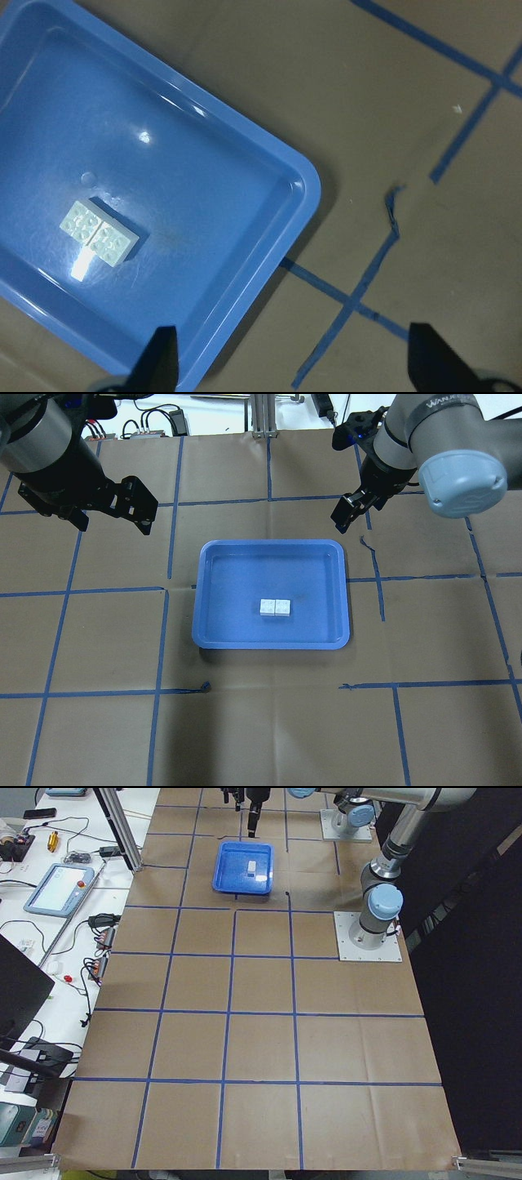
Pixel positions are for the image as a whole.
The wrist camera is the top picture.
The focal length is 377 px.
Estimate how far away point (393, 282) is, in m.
0.35
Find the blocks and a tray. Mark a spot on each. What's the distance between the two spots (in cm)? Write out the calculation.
Blocks: pixel (100, 234), depth ≈ 35.3 cm
Tray: pixel (205, 163), depth ≈ 35.8 cm
Gap across the image ≈ 11.7 cm
Depth gap = 35.8 - 35.3 = 0.5 cm
Straight-line distance = √(gap across the image² + depth gap²) = √(11.7² + 0.5²) = 11.7 cm
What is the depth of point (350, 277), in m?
0.35
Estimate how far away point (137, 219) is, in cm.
36.9
